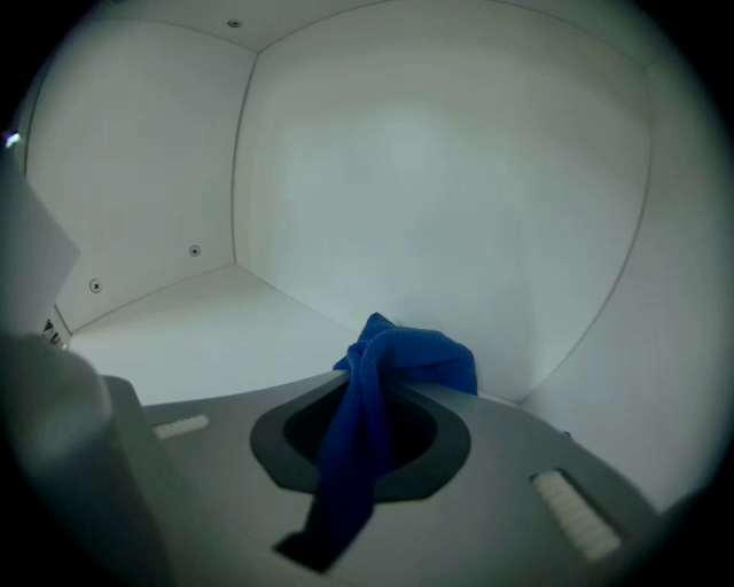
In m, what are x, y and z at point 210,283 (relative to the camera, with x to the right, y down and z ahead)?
(-0.192, -0.006, 0.170)

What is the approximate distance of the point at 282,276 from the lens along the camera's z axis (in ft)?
0.594

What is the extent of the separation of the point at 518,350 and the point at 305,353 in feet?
0.536

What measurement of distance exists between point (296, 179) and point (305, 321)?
13.1cm

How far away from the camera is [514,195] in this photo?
0.071 metres

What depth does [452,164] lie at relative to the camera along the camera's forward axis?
0.081m

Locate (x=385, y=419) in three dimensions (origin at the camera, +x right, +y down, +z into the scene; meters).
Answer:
(0.010, 0.068, 0.077)

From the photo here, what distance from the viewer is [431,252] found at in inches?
4.15

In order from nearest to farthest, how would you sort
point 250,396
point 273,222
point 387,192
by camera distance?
point 250,396 < point 387,192 < point 273,222

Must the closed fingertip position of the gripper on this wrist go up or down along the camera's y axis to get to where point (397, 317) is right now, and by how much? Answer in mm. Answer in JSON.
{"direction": "up", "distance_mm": 31}

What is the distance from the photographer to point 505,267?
0.286ft

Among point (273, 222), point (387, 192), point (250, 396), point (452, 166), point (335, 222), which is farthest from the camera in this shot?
point (273, 222)

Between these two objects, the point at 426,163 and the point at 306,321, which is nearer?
the point at 426,163

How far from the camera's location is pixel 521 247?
0.079 m

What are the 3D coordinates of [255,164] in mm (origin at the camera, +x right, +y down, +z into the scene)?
(-122, -136, 146)

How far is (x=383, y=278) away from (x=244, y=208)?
191 mm

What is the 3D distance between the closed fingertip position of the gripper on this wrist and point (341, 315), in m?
0.062

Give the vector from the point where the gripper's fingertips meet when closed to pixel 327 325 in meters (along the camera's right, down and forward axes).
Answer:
(-0.031, -0.018, 0.057)

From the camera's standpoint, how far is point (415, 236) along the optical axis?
0.106 meters

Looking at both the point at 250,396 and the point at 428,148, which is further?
the point at 428,148

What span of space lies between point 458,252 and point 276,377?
0.149m

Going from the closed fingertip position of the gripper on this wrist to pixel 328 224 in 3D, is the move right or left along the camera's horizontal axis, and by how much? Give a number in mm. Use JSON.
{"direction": "left", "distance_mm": 23}

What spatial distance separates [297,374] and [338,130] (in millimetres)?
183

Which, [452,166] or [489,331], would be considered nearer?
[452,166]

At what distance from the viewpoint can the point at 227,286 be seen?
17.6cm

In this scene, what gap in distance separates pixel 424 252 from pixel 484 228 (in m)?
0.039

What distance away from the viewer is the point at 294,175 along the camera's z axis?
13.0 cm
